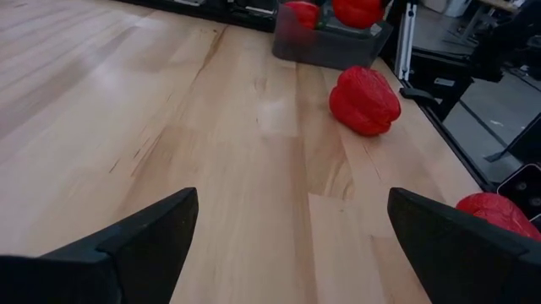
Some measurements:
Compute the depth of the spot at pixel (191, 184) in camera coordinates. ~22.1 centimetres
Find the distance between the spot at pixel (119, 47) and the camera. ~38.4 centimetres
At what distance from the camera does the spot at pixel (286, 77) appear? ~41.5 centimetres
